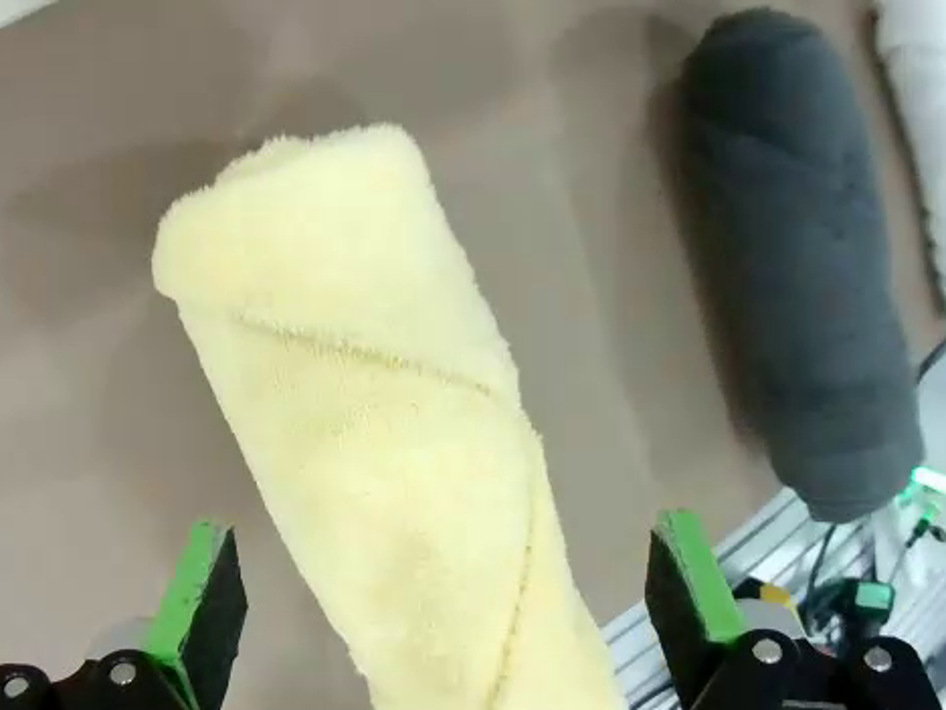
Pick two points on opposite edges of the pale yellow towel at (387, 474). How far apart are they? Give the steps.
Actual size ≈ 7.7 cm
Endpoints: (277, 530), (523, 407)
Apparent size = √((523 - 277)² + (530 - 407)²) = 275 px
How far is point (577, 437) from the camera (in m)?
0.283
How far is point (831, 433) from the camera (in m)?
0.261
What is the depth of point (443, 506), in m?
0.185
